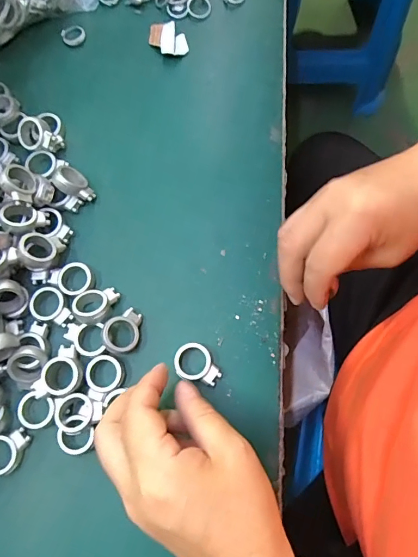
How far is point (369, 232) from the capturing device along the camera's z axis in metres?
0.236

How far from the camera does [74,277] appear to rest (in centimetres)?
31.6

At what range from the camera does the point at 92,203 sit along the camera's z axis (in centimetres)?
33.3

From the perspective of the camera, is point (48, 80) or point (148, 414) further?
point (48, 80)

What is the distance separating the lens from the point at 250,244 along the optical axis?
12.42 inches

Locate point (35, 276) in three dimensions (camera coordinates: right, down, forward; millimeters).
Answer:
(-132, -2, 309)

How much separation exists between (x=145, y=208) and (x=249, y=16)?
0.209 m

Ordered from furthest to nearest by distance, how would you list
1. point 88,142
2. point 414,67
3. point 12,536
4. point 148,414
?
point 414,67 > point 88,142 > point 12,536 > point 148,414

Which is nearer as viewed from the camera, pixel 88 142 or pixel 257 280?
pixel 257 280

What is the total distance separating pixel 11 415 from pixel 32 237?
128 mm

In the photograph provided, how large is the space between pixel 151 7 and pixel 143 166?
16.2 centimetres

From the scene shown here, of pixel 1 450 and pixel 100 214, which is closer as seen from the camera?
pixel 1 450

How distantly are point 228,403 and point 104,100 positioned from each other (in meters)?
0.274

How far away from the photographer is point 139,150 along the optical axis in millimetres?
348

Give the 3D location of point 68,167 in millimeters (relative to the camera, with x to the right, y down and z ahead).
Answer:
(-113, -89, 329)

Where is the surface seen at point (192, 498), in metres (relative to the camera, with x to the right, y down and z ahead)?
(-0.008, 0.104, 0.189)

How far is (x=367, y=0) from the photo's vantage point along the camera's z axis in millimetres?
1252

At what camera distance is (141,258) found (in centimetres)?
31.7

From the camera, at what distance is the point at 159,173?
0.341 m

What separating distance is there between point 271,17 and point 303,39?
985mm

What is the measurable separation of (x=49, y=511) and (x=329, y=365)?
0.352 meters

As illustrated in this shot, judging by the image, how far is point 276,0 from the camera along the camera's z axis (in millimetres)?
380

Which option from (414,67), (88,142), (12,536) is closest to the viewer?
(12,536)
